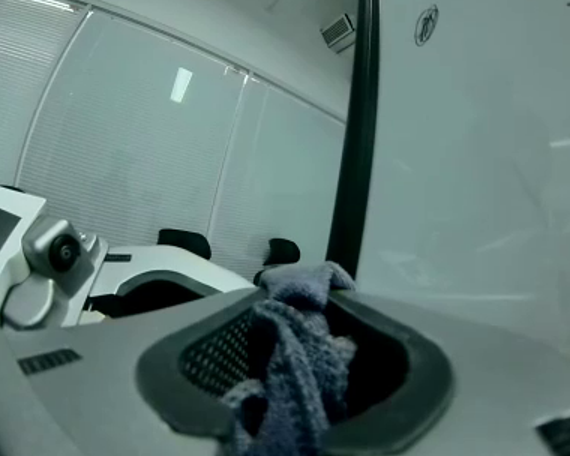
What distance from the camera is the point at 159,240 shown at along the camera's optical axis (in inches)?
42.26

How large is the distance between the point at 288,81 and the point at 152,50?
98.3 centimetres

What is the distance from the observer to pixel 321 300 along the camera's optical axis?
90mm

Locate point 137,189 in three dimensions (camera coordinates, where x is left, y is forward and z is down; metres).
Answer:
(0.817, 1.118, -0.181)

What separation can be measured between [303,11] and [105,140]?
1.87m

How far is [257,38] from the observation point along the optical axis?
127.3 cm

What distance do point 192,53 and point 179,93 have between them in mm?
301

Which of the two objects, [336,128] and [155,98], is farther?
[336,128]

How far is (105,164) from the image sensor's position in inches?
39.58

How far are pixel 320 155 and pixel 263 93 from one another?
2.171 feet

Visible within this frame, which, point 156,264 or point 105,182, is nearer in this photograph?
point 156,264

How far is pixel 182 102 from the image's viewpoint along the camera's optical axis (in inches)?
45.15

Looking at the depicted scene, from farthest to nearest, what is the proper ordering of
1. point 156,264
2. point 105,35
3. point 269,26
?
point 269,26 > point 105,35 > point 156,264

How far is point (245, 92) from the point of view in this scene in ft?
4.37

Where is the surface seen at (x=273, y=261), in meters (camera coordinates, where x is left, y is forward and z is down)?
(0.076, 1.552, 0.229)

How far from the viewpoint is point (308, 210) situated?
174.2 cm

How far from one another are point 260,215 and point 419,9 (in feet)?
4.87

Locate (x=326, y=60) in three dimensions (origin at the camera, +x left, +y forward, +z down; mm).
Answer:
(-361, 1612, -1451)

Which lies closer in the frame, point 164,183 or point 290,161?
point 164,183

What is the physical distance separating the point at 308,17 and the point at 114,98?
1.70 m

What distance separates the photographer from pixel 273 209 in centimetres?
158.3

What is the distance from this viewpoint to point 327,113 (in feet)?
5.63

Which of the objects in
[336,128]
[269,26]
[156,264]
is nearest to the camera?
[156,264]
